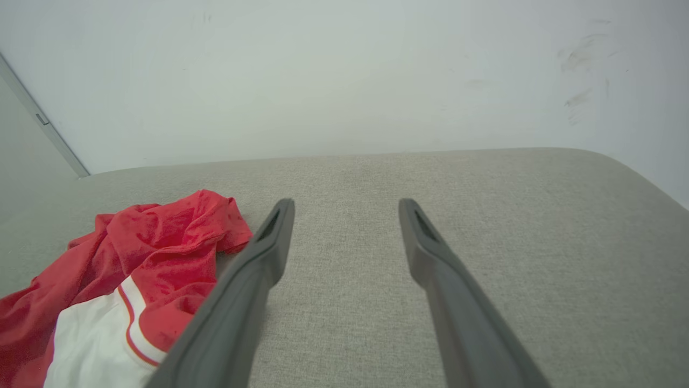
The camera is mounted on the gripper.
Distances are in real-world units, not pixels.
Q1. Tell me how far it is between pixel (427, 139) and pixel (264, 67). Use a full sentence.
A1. A straight line from pixel (427, 139) to pixel (264, 67) would be 402 millimetres long.

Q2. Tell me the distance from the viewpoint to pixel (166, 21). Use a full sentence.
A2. The depth at pixel (166, 21) is 546 millimetres.

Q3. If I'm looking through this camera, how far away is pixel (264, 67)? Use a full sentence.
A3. The camera sees pixel (264, 67) at a depth of 573 millimetres.

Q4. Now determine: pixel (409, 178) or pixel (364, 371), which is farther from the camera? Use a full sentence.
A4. Comparing pixel (409, 178) with pixel (364, 371), the object at greater depth is pixel (409, 178).

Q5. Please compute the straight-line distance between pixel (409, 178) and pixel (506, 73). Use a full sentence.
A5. The segment joining pixel (409, 178) and pixel (506, 73) has a length of 342 millimetres.

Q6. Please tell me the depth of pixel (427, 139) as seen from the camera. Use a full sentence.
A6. The depth at pixel (427, 139) is 614 millimetres.

